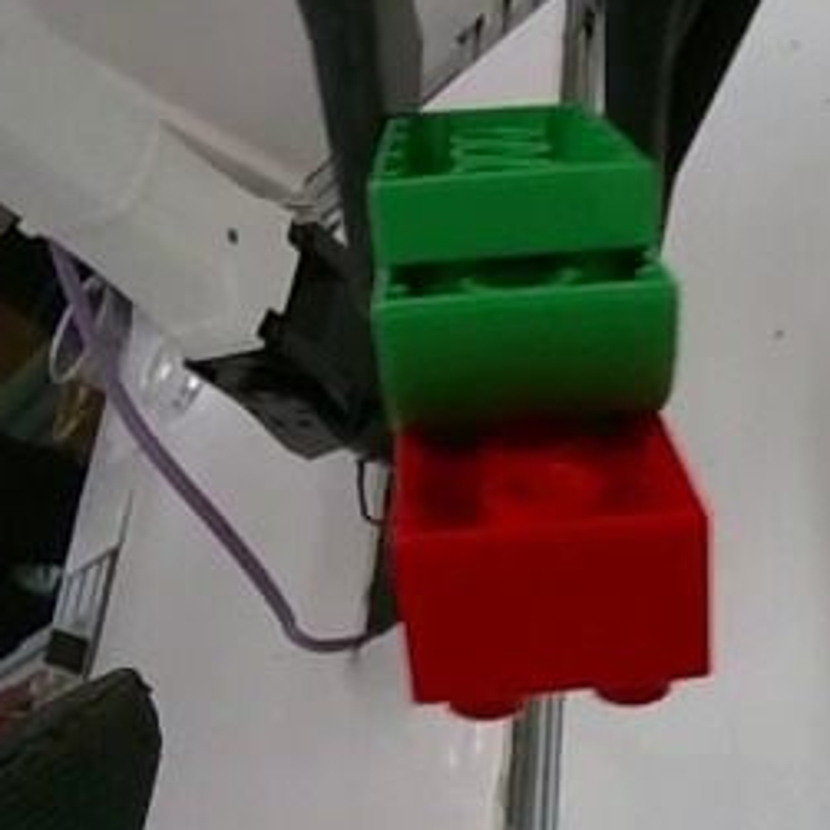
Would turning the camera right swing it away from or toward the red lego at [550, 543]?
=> toward
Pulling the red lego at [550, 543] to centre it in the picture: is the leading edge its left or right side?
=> left
